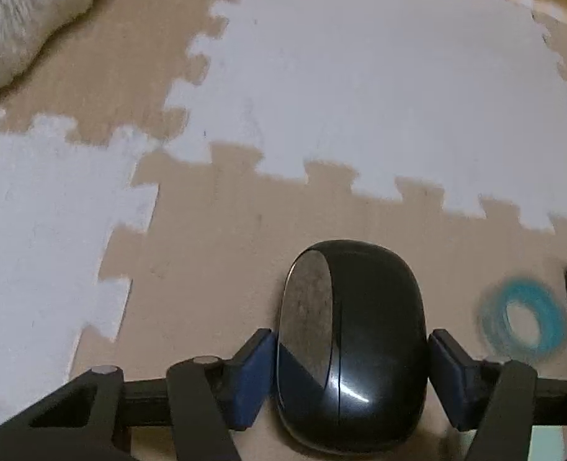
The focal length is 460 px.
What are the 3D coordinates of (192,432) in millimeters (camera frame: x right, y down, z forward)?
(-17, 35, 75)

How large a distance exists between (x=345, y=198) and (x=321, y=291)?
3.34 inches

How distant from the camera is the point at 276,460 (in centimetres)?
14.6

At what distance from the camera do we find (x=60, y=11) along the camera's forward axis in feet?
0.734

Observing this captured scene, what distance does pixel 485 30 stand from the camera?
340 mm

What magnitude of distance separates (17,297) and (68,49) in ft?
0.519

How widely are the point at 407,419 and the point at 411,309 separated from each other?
34 mm

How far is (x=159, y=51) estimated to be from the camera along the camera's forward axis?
9.97 inches

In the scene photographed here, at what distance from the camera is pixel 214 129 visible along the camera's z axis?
22.5cm

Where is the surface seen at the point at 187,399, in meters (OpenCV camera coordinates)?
(-0.020, 0.034, 0.087)

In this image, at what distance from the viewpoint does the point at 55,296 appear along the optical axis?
0.166 meters

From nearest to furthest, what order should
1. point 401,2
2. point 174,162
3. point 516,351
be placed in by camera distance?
point 516,351
point 174,162
point 401,2

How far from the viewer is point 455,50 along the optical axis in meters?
0.310

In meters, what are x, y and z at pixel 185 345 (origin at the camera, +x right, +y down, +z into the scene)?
(-0.037, 0.042, 0.166)

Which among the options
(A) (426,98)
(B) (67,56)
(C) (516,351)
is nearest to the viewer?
(C) (516,351)

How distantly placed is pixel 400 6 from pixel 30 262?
0.318m

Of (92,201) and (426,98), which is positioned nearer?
(92,201)

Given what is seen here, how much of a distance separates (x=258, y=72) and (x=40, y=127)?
4.90 inches

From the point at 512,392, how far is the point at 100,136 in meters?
0.205

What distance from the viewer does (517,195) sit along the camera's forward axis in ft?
0.774

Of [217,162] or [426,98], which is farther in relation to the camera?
[426,98]

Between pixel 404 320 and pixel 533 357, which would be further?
pixel 533 357

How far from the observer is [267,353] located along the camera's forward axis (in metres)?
0.136
